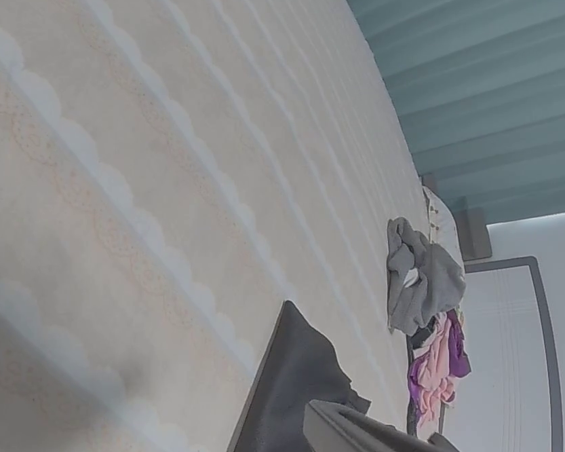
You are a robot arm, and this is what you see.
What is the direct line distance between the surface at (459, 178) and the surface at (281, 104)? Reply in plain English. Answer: My estimate is 176 cm.
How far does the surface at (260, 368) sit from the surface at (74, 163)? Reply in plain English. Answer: It's about 19 cm.
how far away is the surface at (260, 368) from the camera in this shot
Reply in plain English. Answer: 25 cm.
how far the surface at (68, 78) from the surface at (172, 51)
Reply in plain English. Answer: I'd say 9 cm.
